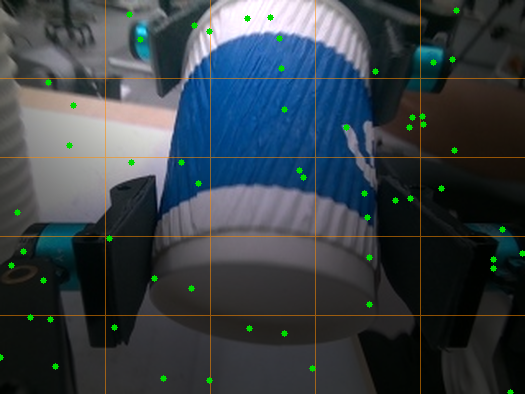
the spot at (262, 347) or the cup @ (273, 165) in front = the cup @ (273, 165)
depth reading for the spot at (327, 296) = 3.2 inches
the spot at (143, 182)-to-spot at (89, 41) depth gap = 111.8 inches
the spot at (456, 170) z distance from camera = 17.0 inches
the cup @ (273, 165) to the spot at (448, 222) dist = 1.6 inches
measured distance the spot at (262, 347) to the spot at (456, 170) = 12.7 inches
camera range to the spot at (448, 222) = 3.2 inches
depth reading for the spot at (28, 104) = 19.0 inches
